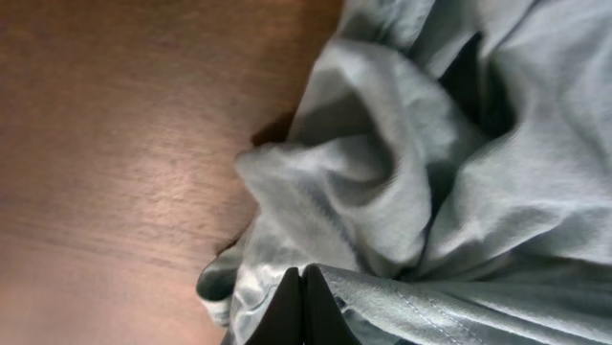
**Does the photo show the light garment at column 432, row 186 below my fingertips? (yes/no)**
No.

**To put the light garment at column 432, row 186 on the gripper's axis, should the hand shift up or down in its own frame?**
Up.

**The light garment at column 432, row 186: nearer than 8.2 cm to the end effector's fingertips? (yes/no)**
Yes.

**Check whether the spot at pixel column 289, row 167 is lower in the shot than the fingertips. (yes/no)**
No.

